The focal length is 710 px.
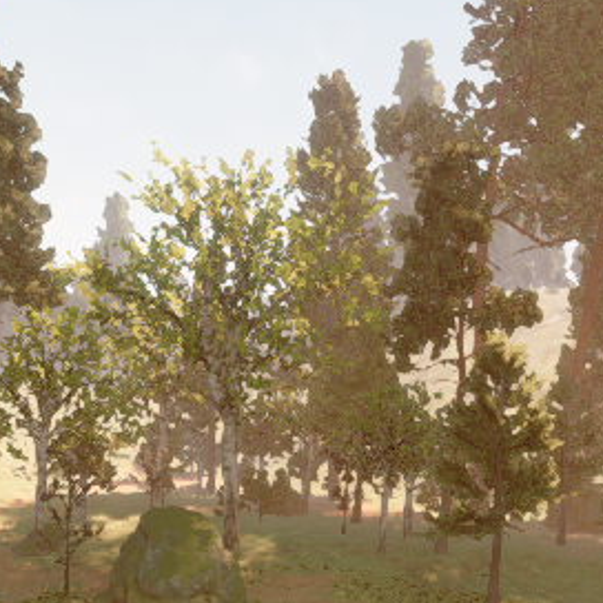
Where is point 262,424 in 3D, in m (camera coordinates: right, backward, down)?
(-3.35, -62.02, 11.20)

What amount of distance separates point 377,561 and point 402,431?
7.91 meters

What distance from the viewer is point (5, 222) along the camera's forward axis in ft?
147

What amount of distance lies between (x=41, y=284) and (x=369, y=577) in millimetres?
26793

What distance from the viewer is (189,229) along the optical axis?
40.0 metres

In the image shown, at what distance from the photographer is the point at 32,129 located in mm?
47280

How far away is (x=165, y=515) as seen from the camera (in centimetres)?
3631

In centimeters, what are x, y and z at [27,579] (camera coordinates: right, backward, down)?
(-1473, -3659, 1506)

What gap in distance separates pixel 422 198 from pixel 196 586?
25325mm

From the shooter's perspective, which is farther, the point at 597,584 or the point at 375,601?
the point at 597,584

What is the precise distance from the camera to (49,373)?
134 feet

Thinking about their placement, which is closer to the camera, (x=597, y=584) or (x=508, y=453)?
(x=508, y=453)

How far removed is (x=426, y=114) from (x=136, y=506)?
130ft

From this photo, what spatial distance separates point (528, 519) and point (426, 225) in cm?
3342

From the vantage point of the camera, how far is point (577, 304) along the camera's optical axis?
199 ft

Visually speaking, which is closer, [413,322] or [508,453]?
[508,453]

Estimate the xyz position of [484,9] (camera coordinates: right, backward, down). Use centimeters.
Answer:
(1557, -6518, -2350)

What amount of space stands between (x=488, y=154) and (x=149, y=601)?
3012 centimetres

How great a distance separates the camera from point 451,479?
35.4 metres

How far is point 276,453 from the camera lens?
60889mm

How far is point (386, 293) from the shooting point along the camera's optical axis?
44.0 metres
